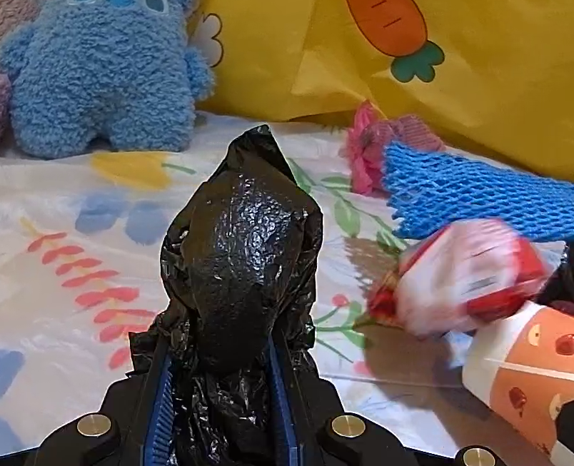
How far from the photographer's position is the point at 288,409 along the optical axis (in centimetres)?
8.4

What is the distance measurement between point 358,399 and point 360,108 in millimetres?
308

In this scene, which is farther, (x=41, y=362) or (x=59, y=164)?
(x=59, y=164)

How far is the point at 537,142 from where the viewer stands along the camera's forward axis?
46.1 cm

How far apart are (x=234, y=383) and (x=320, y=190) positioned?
28.7cm

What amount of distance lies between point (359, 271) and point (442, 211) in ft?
0.274

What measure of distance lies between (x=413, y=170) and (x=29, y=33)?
32.8cm

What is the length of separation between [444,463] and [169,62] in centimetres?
36.3

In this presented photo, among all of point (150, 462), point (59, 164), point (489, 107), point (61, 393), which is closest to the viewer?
point (150, 462)

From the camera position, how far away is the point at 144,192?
1.009 feet

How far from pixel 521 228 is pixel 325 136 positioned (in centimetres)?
27.2

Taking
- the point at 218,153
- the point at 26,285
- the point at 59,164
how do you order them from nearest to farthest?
the point at 26,285 → the point at 59,164 → the point at 218,153

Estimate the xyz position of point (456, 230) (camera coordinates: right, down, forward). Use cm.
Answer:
(7.8, -0.1, 18.9)

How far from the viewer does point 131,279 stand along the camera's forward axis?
238mm

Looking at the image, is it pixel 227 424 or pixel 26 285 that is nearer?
pixel 227 424

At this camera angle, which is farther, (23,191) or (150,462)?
(23,191)

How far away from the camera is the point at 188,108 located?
36.6 cm

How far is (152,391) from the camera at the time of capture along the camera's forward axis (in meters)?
0.085

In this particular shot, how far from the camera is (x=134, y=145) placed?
35.2cm

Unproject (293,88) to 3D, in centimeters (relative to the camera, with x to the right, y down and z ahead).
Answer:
(0.9, -14.0, 40.6)

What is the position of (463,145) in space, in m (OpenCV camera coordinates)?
(0.222, -0.107, 0.502)

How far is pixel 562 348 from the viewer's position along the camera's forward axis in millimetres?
147

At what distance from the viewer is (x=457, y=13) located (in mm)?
423
